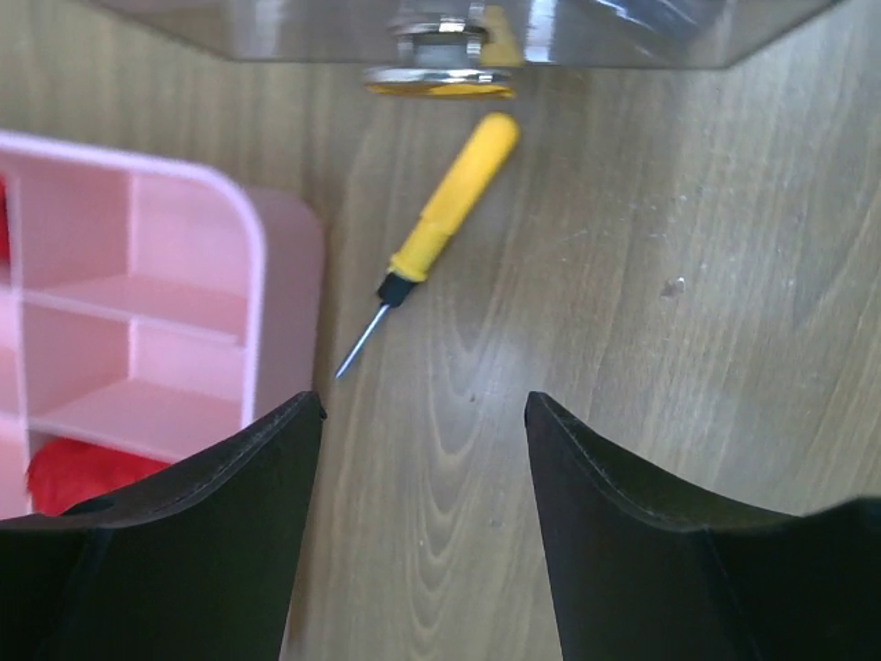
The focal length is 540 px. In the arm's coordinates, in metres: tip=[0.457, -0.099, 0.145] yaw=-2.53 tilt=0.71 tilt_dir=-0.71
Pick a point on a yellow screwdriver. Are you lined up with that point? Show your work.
Yellow screwdriver: at (438, 222)
Spot straight below the gripper: (483, 329)
Error right in the picture ≈ -0.018 m
Error up in the picture ≈ 0.051 m
Picture right, in the arm's axes = (cos(yaw), sin(yaw)) = (cos(-2.53), sin(-2.53)) = (-0.819, -0.574)
Picture up, in the arm's axes = (-sin(yaw), cos(yaw)) = (0.574, -0.819)
Move = error right · picture right + error up · picture up = -0.018 · (-0.819, -0.574) + 0.051 · (0.574, -0.819) = (0.044, -0.031) m
New position = tip + move = (0.457, -0.099) + (0.044, -0.031) = (0.501, -0.130) m
Distance to move = √(0.044² + (-0.031)²) = 0.054 m
Lined up (within 0.02 m)? 0.054 ≥ 0.02, so no
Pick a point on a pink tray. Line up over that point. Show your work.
Pink tray: at (282, 276)
Spot straight below the gripper: (483, 329)
Error right in the picture ≈ -0.073 m
Error up in the picture ≈ 0.030 m
Picture right, in the arm's axes = (cos(yaw), sin(yaw)) = (cos(-2.53), sin(-2.53)) = (-0.819, -0.574)
Picture up, in the arm's axes = (-sin(yaw), cos(yaw)) = (0.574, -0.819)
Move = error right · picture right + error up · picture up = -0.073 · (-0.819, -0.574) + 0.030 · (0.574, -0.819) = (0.077, 0.017) m
New position = tip + move = (0.457, -0.099) + (0.077, 0.017) = (0.534, -0.082) m
Distance to move = √(0.077² + 0.017²) = 0.079 m
Lined up before the move (within 0.02 m)? 0.079 ≥ 0.02, so no
